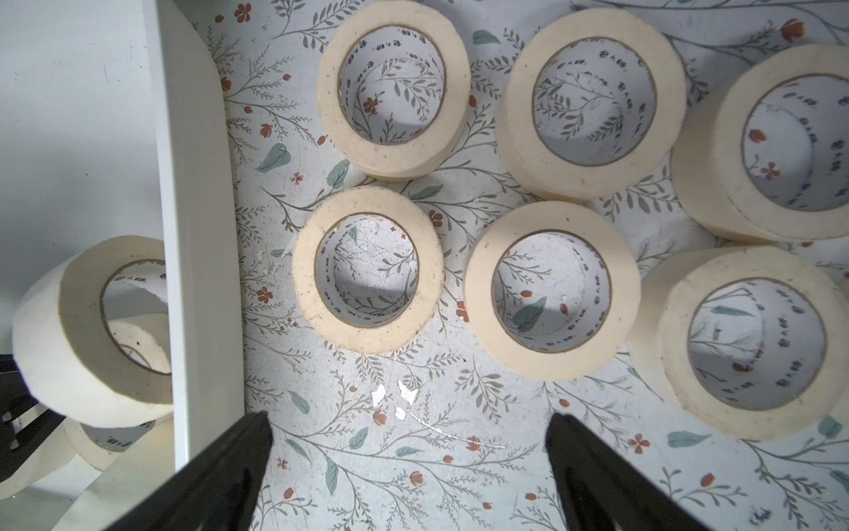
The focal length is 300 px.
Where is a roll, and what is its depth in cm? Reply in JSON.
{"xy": [594, 102], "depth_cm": 23.7}
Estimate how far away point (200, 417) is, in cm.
19.5
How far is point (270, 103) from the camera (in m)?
0.267
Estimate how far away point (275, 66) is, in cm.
26.6
